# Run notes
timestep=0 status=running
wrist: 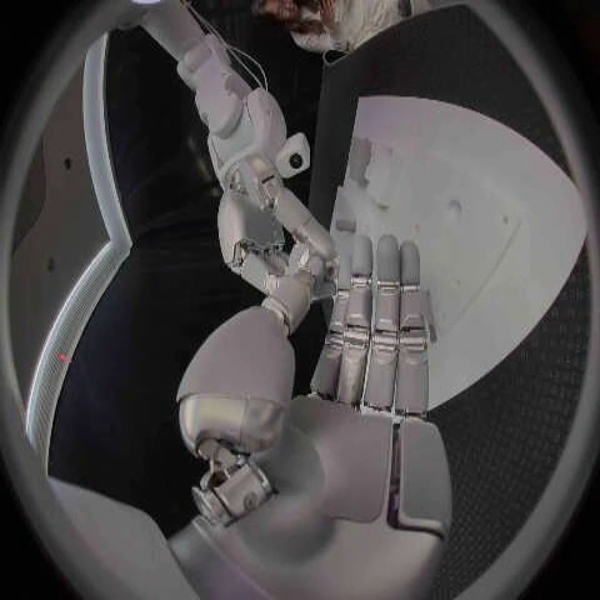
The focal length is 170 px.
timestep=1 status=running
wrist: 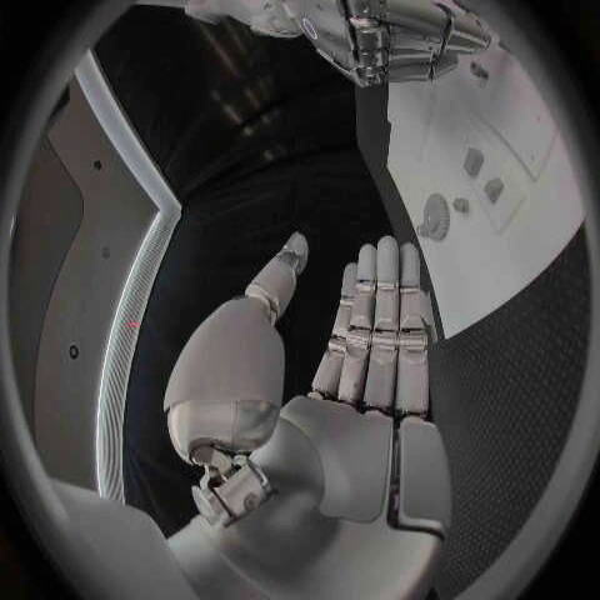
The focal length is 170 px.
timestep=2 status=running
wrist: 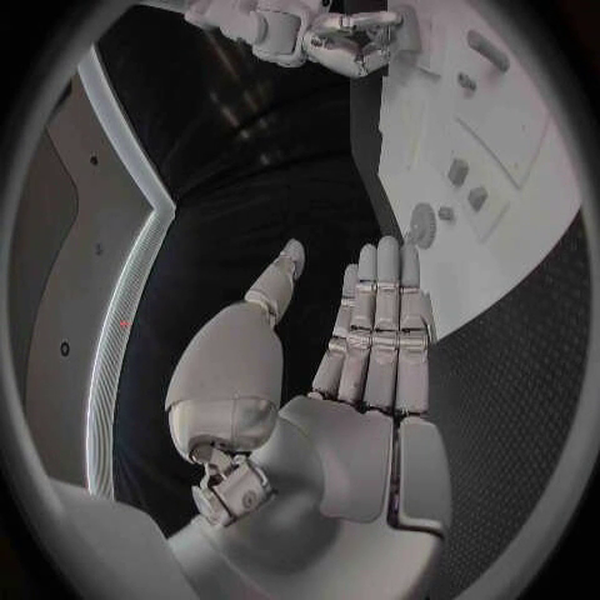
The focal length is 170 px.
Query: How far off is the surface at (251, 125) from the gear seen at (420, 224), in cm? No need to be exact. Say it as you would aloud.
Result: one hundred forty-seven centimetres
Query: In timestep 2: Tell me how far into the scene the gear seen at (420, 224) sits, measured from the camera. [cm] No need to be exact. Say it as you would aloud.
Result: twenty-five centimetres
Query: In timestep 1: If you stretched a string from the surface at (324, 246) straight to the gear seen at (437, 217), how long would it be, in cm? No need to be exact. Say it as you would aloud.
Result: seventy-eight centimetres
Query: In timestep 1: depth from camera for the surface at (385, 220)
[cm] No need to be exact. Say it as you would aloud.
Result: eighty-nine centimetres
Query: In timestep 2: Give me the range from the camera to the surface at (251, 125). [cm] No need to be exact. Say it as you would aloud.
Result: one hundred eight centimetres
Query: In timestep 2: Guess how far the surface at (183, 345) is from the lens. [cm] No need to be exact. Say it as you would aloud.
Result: ninety-five centimetres
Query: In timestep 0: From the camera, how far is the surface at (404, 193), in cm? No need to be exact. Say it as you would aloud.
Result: eighteen centimetres
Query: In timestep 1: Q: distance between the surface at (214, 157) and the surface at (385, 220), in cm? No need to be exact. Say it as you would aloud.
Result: one hundred sixty-one centimetres
